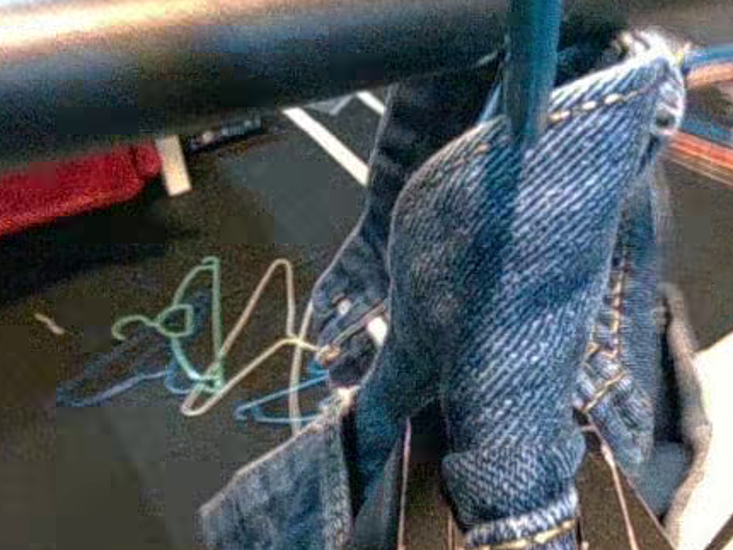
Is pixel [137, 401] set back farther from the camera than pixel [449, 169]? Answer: Yep
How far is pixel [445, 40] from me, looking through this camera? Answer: Roughly 10.0 centimetres
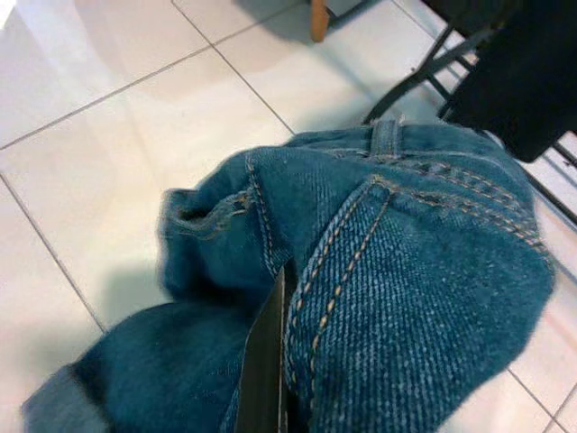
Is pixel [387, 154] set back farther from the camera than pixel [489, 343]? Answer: Yep
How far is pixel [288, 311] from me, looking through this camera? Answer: Roughly 7.1 centimetres
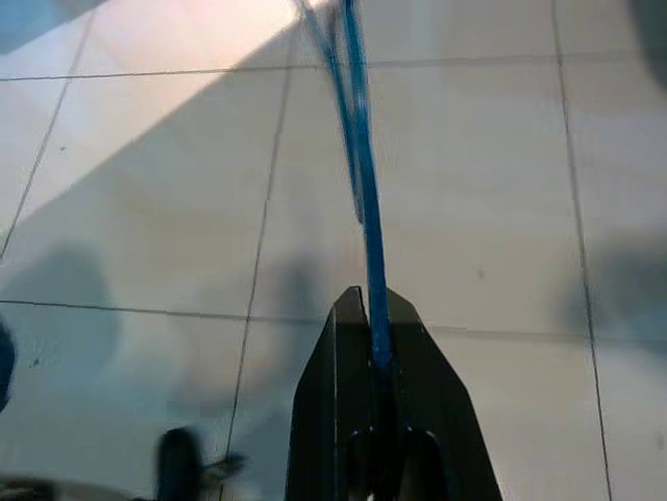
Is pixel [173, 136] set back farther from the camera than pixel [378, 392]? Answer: Yep
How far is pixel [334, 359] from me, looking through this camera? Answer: Roughly 7.7 centimetres
